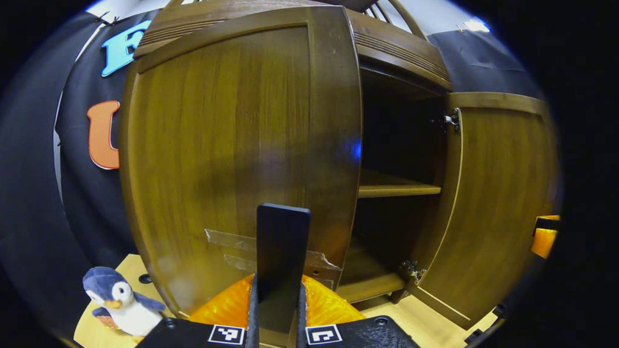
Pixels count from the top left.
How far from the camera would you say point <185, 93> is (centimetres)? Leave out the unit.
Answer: 15.6
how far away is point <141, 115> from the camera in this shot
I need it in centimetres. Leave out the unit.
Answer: 15.7
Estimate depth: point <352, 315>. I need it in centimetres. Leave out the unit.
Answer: 7.4
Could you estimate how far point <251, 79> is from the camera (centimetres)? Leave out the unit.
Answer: 14.9
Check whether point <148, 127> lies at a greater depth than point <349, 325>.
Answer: yes
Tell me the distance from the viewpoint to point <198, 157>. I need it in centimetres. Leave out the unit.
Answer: 16.2
